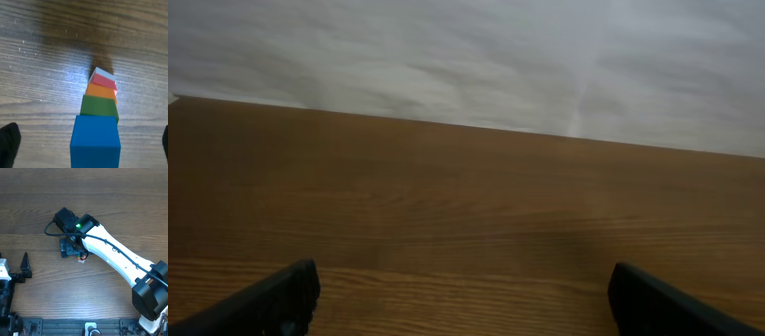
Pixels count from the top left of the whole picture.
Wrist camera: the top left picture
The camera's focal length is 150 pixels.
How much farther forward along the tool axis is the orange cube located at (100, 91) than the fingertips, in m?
0.044 m

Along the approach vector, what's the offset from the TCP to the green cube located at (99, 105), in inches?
0.9 in

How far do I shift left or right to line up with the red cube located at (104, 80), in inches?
Right: 0.5 in

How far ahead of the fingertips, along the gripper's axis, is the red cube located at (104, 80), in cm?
7.3 cm

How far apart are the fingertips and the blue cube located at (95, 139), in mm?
13 mm

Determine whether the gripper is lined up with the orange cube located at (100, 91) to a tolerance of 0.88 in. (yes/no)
Yes

